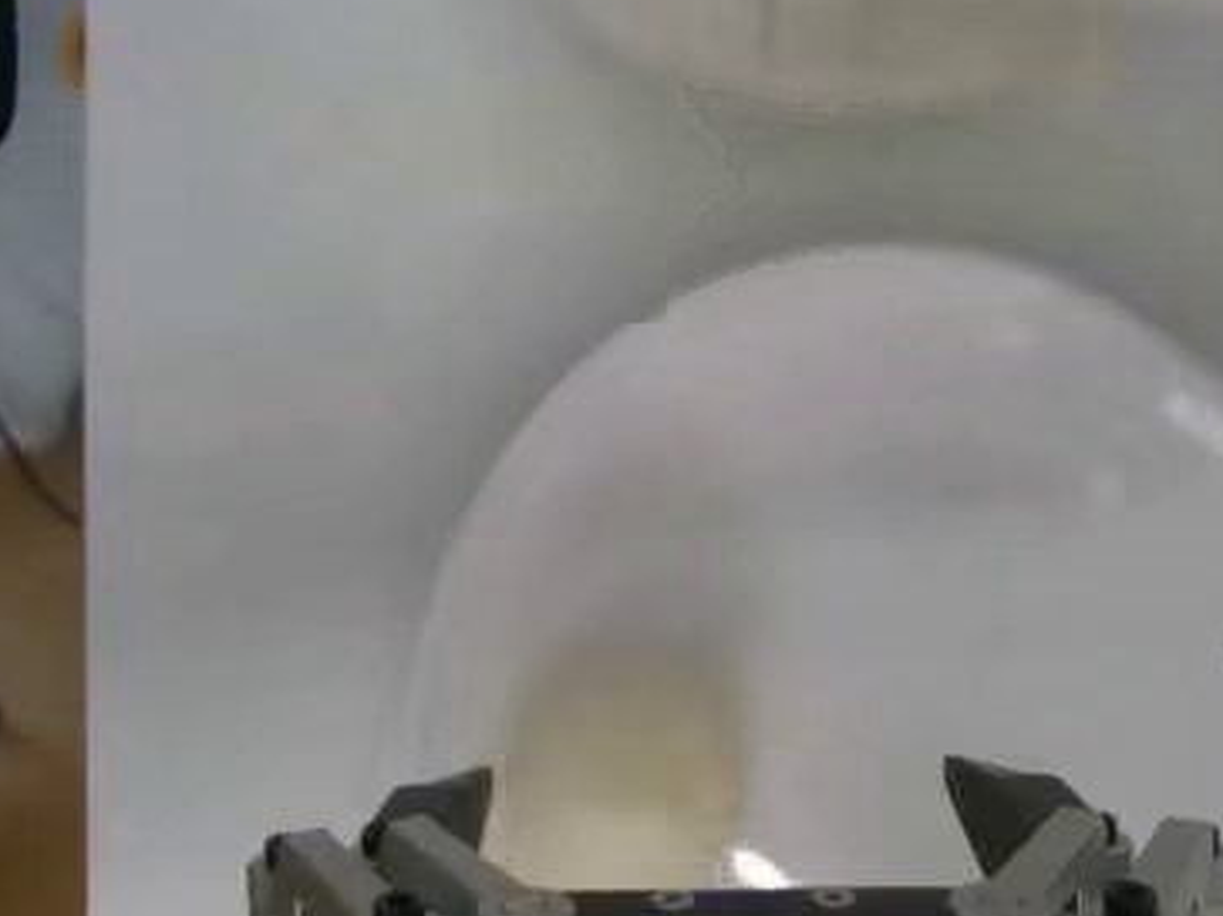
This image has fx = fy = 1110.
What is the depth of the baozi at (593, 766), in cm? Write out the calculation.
True span ~ 8.3 cm
Opposite edges: (493, 766), (742, 766)
Span in pixels = 742 - 493 = 249 px
Distance from the camera = focal length * true span / span in pixels = 1110 * 8.3 / 249 = 37.0 cm
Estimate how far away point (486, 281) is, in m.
0.364
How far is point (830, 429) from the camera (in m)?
0.368
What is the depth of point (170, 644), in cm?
35.4
